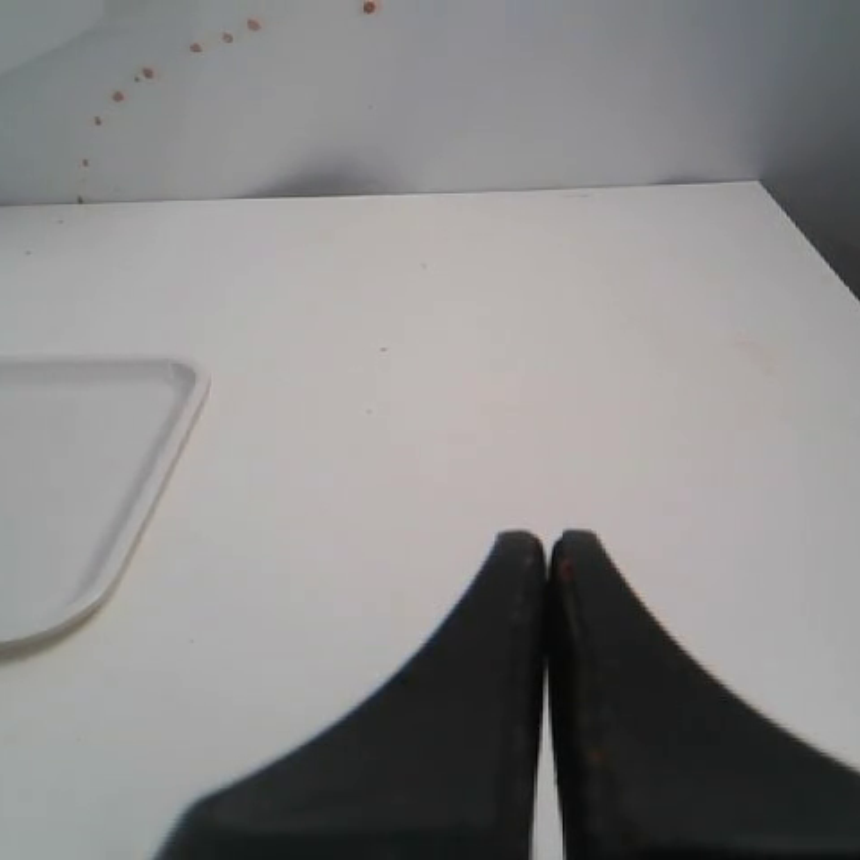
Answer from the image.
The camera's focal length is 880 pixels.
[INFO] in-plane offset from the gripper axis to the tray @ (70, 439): Left 0.224 metres, then down 0.099 metres
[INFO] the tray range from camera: 0.436 metres
